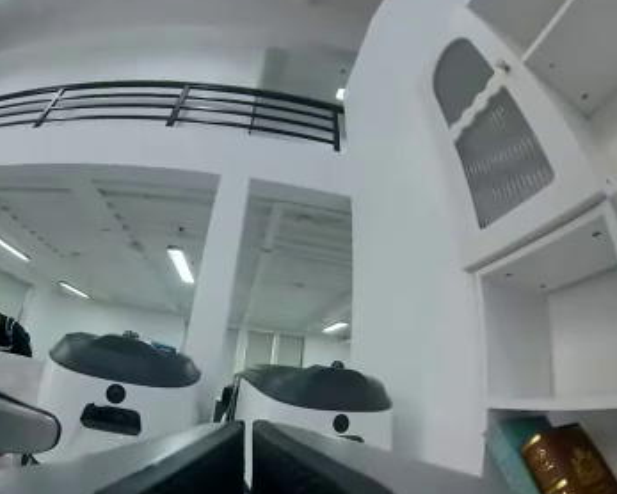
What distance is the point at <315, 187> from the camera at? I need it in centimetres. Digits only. 205
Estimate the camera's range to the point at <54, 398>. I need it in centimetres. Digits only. 44
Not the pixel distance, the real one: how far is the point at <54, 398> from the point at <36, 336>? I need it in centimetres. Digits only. 674
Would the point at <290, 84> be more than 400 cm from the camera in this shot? No
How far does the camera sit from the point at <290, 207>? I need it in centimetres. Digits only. 261
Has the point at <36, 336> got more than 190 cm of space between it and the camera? Yes
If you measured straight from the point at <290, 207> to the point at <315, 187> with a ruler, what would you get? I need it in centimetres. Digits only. 61
